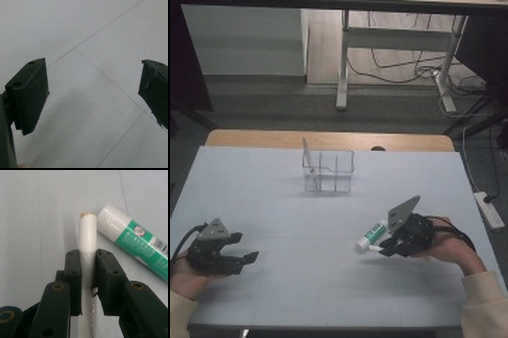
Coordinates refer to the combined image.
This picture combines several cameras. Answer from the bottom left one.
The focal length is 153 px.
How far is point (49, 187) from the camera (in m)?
0.17
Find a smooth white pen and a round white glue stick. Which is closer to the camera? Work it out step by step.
Smooth white pen: at (87, 236), depth ≈ 9.6 cm
Round white glue stick: at (151, 248), depth ≈ 12.5 cm
Comparison: 9.6 < 12.5
Closer to the camera: smooth white pen
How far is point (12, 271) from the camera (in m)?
0.15
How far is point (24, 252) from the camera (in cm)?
15.1
